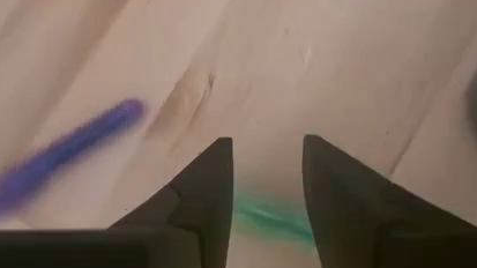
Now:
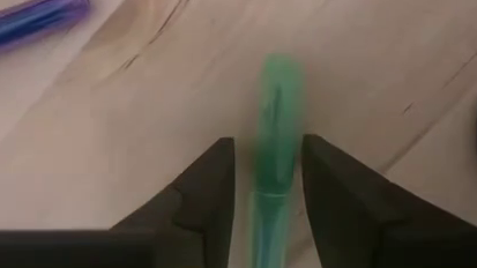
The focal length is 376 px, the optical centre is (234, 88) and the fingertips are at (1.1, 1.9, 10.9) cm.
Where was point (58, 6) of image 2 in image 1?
[122, 113]
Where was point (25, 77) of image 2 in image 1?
[105, 168]
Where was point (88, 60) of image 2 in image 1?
[148, 145]
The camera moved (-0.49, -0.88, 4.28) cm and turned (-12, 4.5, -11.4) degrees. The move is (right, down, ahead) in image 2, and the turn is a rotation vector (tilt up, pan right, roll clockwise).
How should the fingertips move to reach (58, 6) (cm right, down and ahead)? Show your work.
In image 1: (122, 113)
Lens distortion: small
Without the rotation = (122, 113) rotated by (12, -4.5, 11.4) degrees = (92, 7)
Disparity in x = 92 − 58 = 34 px
Pixels from centre = 92 − 234 = -142 px
Depth = (focal length × move right − pixels from centre × move ahead) / disparity = (376 × (-0.49) − (-142) × 4.28) / 34 = (-184.24 − (-607.76)) / 34 = 423.52 / 34 = 12.5 cm
Right of the camera = (x − centre x) × depth / focal length = (58 − 234) × 12.5 / 376 = -5.9 cm
Down from the camera = (y − centre y) × depth / focal length = (6 − 88) × 12.5 / 376 = -2.7 cm
Offset = (right, down, depth) − fingertips = (-5.9, -2.7, 12.5) − (1.1, 1.9, 10.9) = (-7.0, -4.6, 1.6) cm
Between the fingers? no
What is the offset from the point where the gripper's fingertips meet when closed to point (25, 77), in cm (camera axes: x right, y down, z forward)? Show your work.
In image 1: (105, 168)
Lens distortion: small
Without the rotation = (105, 168) rotated by (12, -4.5, 11.4) degrees = (68, 59)
Disparity in x = 68 − 25 = 43 px
Pixels from centre = 68 − 234 = -166 px
Depth = (focal length × move right − pixels from centre × move ahead) / disparity = (376 × (-0.49) − (-166) × 4.28) / 43 = (-184.24 − (-710.48)) / 43 = 526.24 / 43 = 12.2 cm
Right of the camera = (x − centre x) × depth / focal length = (25 − 234) × 12.2 / 376 = -6.8 cm
Down from the camera = (y − centre y) × depth / focal length = (77 − 88) × 12.2 / 376 = -0.4 cm
Offset = (right, down, depth) − fingertips = (-6.8, -0.4, 12.2) − (1.1, 1.9, 10.9) = (-7.9, -2.3, 1.3) cm
Between the fingers? no
